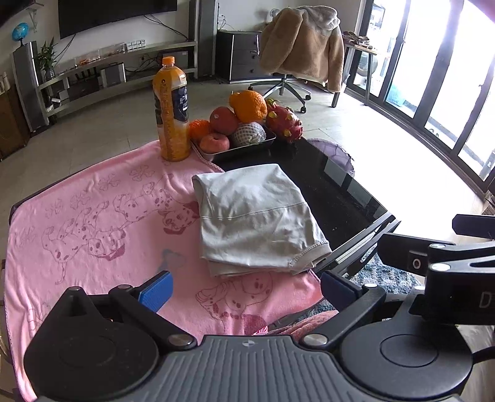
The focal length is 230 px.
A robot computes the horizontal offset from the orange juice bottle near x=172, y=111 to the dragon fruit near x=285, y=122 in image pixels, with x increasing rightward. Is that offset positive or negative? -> positive
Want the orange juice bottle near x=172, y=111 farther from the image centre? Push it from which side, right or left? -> right
